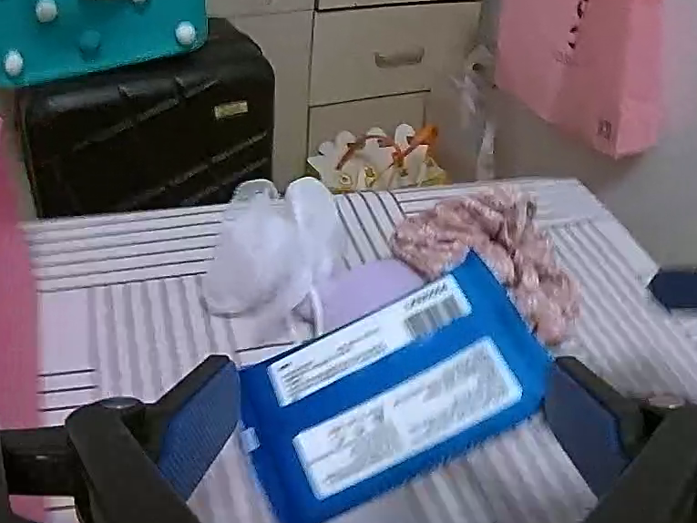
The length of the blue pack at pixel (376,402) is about 128 millimetres.
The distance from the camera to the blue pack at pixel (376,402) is 267 millimetres.
